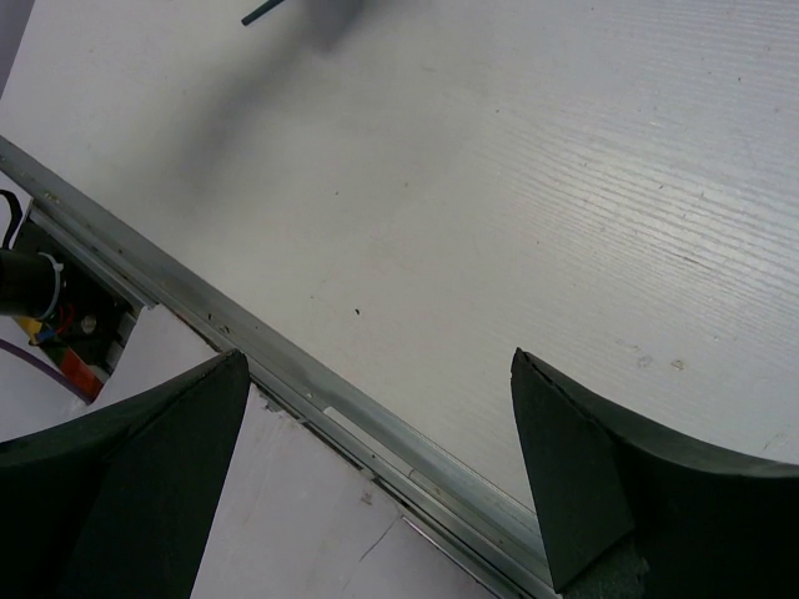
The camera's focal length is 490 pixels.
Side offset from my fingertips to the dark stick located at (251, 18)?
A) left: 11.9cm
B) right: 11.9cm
A) left: 11.9cm
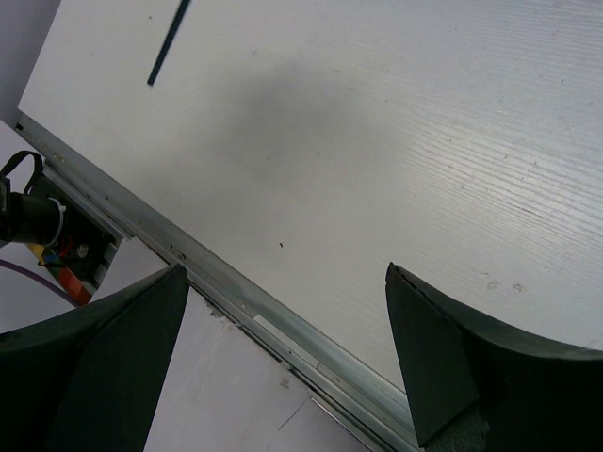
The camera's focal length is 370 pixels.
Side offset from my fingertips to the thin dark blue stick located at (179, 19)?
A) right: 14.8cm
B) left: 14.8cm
B) left: 14.8cm
